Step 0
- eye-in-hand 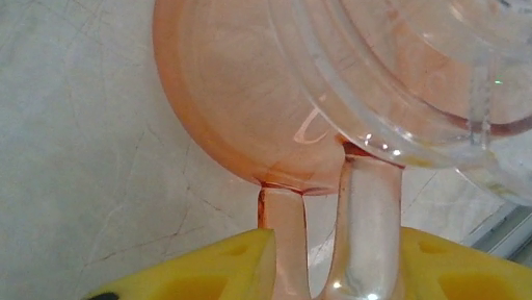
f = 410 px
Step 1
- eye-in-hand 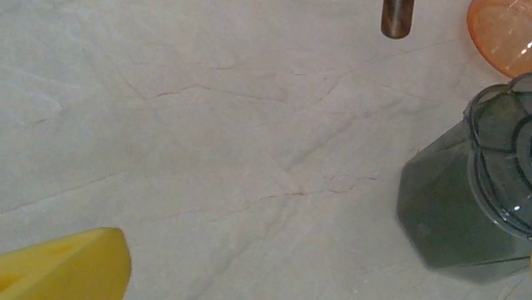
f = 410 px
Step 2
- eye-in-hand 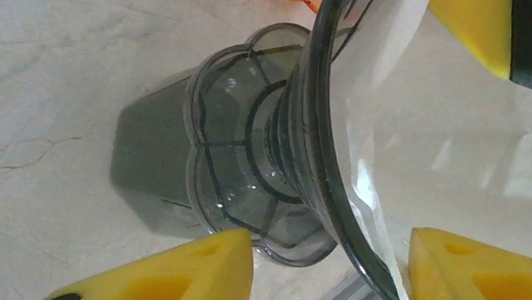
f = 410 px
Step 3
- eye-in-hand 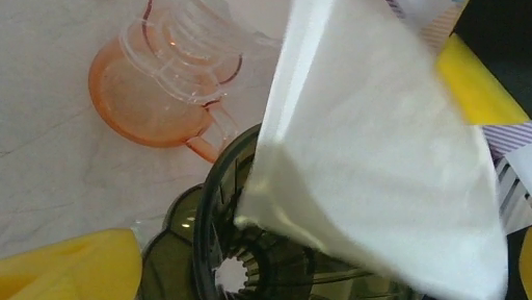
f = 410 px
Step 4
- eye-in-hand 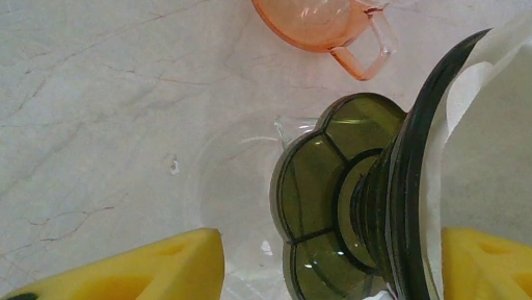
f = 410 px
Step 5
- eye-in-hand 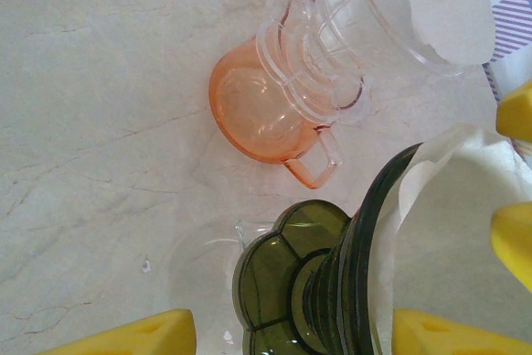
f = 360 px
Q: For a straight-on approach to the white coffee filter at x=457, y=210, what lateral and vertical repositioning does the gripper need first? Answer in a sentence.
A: I'd say 62 millimetres right and 9 millimetres up.
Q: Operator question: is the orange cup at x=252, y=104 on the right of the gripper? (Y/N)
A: N
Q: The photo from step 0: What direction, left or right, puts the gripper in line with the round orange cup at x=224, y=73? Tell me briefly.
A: Easy: left.
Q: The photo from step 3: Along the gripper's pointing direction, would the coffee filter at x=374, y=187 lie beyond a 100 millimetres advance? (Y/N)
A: N
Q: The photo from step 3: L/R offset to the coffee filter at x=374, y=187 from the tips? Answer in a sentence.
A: It comes to 17 millimetres right.
